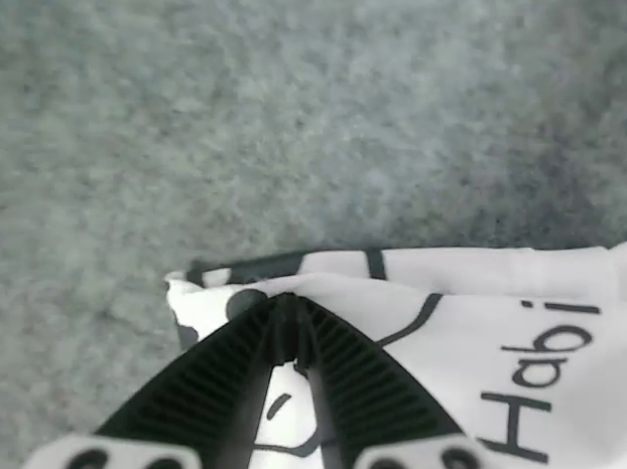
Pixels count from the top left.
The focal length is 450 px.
depth to the white shirt at x=476, y=332: 12.0 cm
depth to the spot at x=485, y=121: 11.3 cm
depth to the spot at x=229, y=259: 12.2 cm
depth to the spot at x=156, y=184: 11.6 cm
depth to the spot at x=16, y=103: 10.9 cm
depth to the spot at x=338, y=312: 12.0 cm
direct distance the white shirt at x=476, y=332–the spot at x=524, y=329: 1.3 cm
